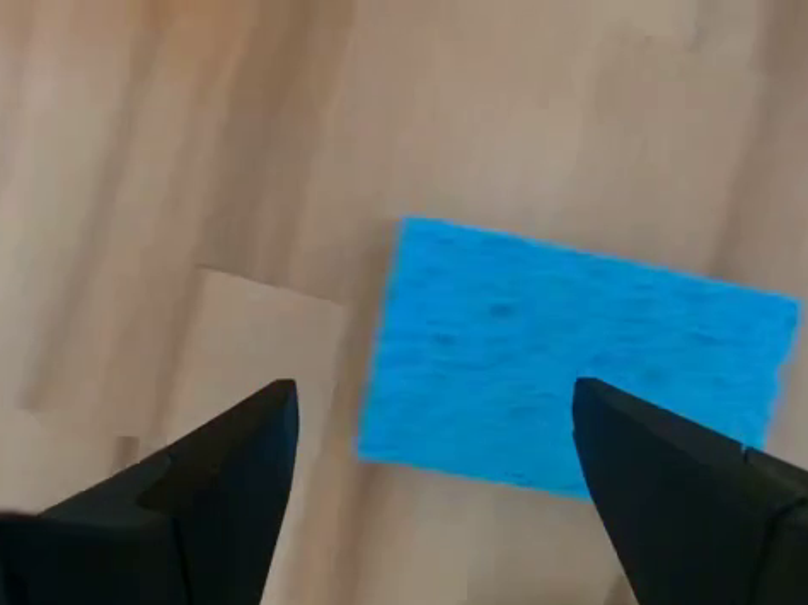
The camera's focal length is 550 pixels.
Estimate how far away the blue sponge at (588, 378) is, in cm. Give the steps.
Real span: about 10.3 cm
Opposite edges: (379, 335), (770, 417)
Apparent span = sqrt((770 - 379)^2 + (417 - 335)^2) = 400 px
Distance = focal length * real span / apparent span = 550 * 10.3 / 400 = 14.2 cm
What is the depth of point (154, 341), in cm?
15.2
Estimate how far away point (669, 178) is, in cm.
15.3
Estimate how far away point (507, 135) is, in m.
0.151
